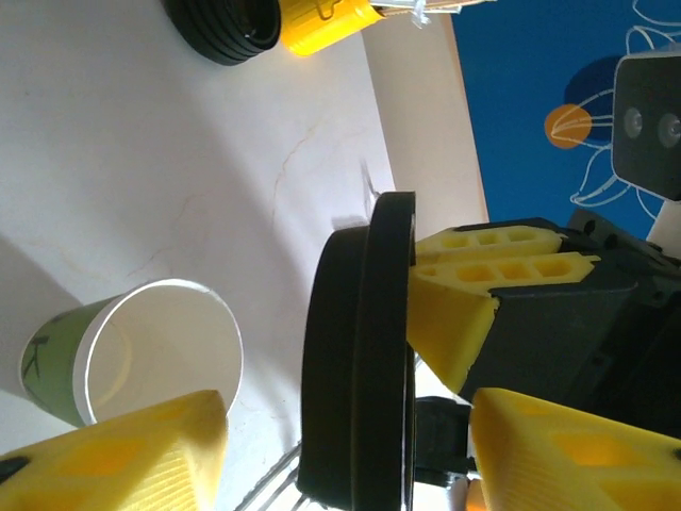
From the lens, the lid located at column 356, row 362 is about 0.08 m away.
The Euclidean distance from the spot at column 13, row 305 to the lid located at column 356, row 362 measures 0.26 m.
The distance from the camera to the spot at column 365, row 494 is 0.08 m.
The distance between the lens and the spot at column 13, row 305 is 0.24 m.
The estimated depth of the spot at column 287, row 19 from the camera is 0.46 m.
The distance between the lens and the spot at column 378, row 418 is 0.07 m.
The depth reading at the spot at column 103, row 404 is 0.27 m.
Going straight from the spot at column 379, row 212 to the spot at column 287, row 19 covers 0.44 m.
